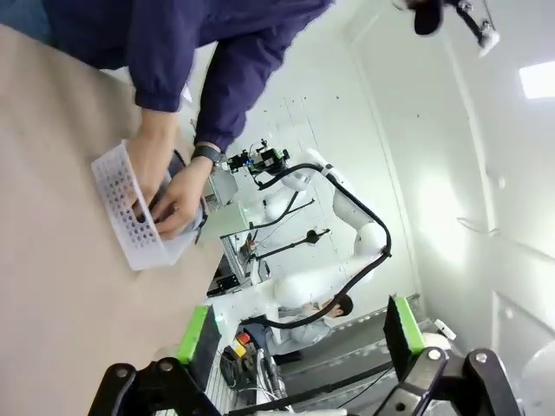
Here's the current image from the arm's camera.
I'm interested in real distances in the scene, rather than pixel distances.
point-to-point distance point [312, 282]–point [326, 284] ... 4.9 centimeters
point [169, 62] depth (from camera) ... 38.3 centimeters
farther from lens, point [393, 165] or point [326, 284] ... point [393, 165]
depth reading for point [340, 399] ... 238.0 centimeters
depth to point [245, 390] ... 104.4 centimeters
